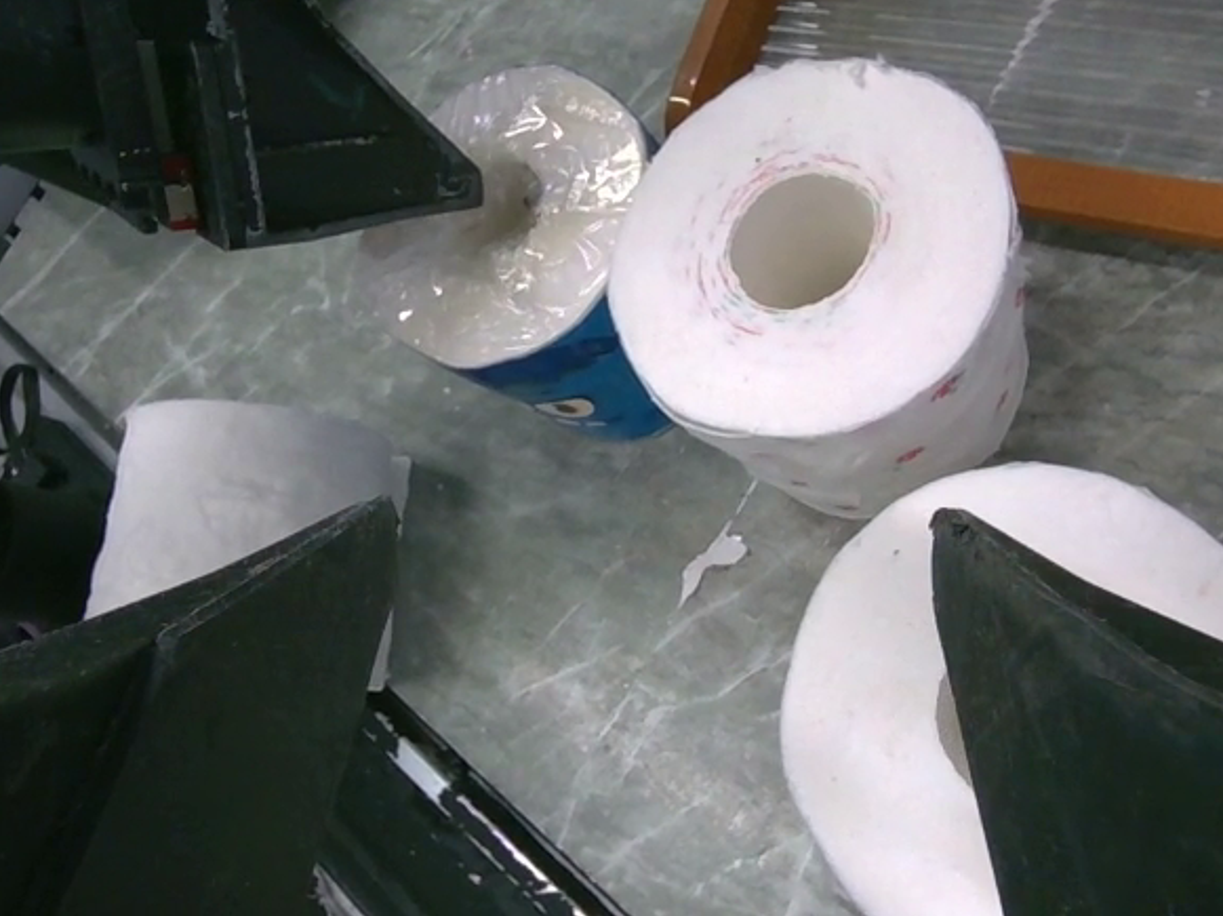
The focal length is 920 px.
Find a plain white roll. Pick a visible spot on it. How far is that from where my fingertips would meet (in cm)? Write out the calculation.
Where the fingertips would meet: at (656, 525), depth ≈ 14.9 cm
Plain white roll: at (815, 293), depth ≈ 25.3 cm
Forward = object depth − fingertip depth = 25.3 − 14.9 = 10.4 cm
Right of the fingertips ≈ 4.0 cm
Down from the fingertips ≈ -5.1 cm
Distance = √(forward² + right² + down²) = √(10.4² + 4.0² + (-5.1)²) = 12.3 cm
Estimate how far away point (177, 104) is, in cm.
23.4
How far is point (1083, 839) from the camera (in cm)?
8.9
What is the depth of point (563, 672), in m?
0.361
